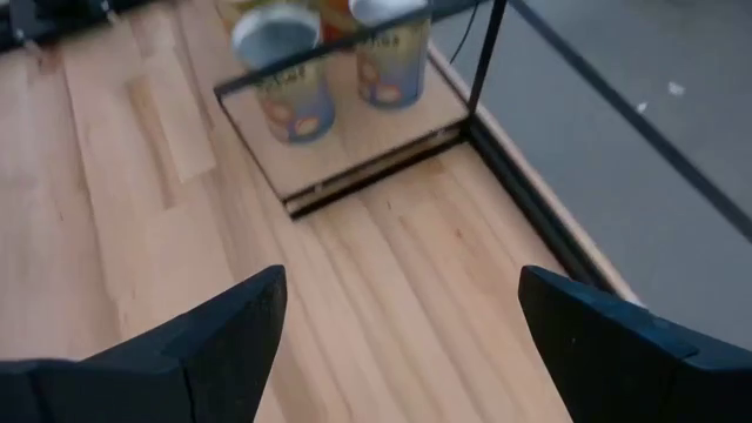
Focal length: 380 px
Q1. Would the jaws have to travel up or down in the wrist-cam image to be aimed directly at the can seen at (277, 29)?
Options: down | up
A1. up

